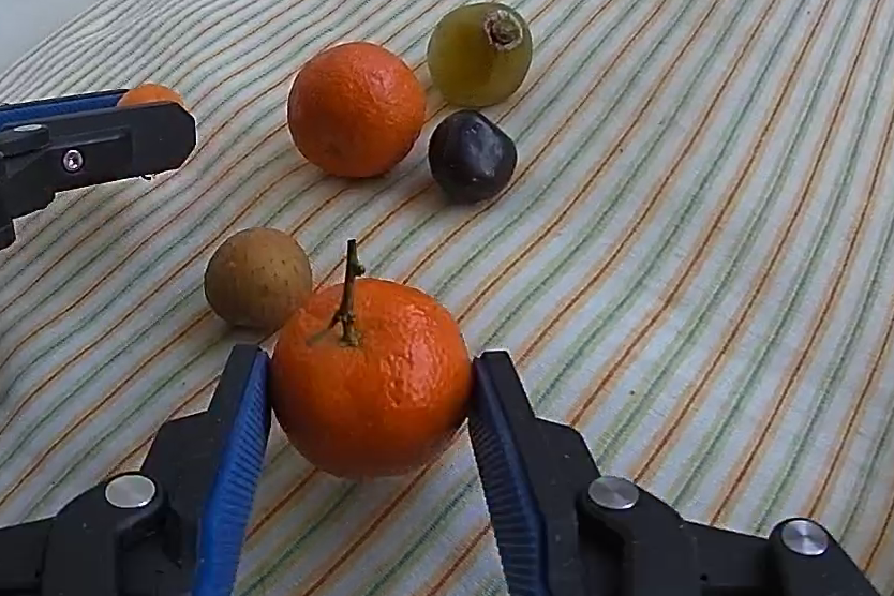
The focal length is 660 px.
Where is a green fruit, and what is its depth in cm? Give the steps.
Pixel: (478, 47)
Opposite edges: (428, 55), (532, 55)
Apparent size = 532 - 428 = 104 px
Real size: about 3.2 cm
Depth = focal length * real size / apparent size = 660 * 3.2 / 104 = 20.3 cm
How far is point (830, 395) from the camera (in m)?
0.118
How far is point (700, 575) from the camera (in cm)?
6.3
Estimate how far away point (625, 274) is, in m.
0.153
